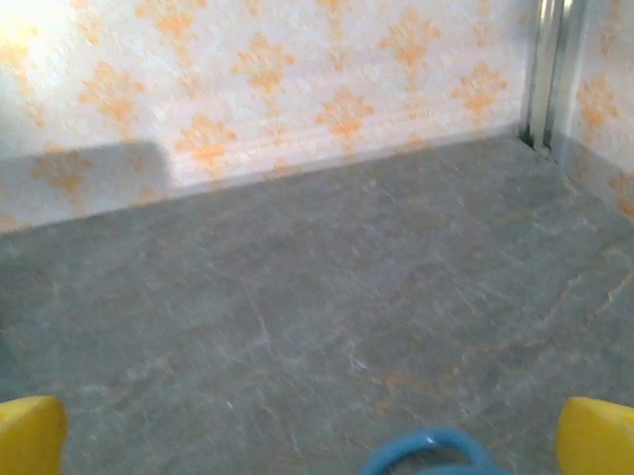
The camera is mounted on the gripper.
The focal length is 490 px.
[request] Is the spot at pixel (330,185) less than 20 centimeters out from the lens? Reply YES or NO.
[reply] NO.
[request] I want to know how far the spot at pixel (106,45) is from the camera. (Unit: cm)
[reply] 42.3 centimeters.
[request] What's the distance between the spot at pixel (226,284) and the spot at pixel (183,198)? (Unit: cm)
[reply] 15.0 centimeters.
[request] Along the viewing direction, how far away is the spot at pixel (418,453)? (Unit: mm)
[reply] 223 millimeters.
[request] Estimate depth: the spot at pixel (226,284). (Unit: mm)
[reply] 349 millimeters.
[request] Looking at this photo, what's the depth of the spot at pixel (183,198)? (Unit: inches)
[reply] 18.3 inches.
